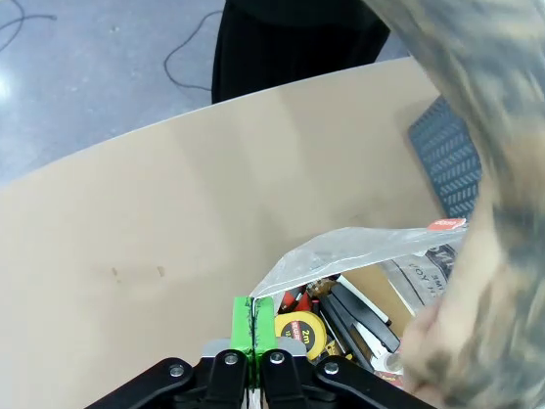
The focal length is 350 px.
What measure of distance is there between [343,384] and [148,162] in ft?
1.002

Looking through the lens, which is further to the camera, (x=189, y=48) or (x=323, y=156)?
(x=189, y=48)

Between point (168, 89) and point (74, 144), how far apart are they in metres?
0.471

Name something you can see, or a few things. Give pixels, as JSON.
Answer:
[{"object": "yellow tape measure", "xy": [298, 330]}]

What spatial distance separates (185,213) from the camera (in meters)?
0.336

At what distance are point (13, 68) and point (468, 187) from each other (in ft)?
6.394

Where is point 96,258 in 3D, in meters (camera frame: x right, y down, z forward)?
(-0.169, 0.051, 0.310)

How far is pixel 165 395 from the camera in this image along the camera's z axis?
0.086 m

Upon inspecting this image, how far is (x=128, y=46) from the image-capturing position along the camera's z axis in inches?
58.39

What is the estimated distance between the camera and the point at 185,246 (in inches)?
12.95

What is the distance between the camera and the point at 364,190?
375 mm

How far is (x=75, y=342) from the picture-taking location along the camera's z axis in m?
0.289

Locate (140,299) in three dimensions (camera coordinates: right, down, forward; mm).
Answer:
(-123, 89, 309)

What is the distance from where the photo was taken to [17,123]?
1.306m

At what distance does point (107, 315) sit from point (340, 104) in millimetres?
335

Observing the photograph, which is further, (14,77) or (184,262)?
(14,77)

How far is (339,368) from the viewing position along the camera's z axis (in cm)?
9.7
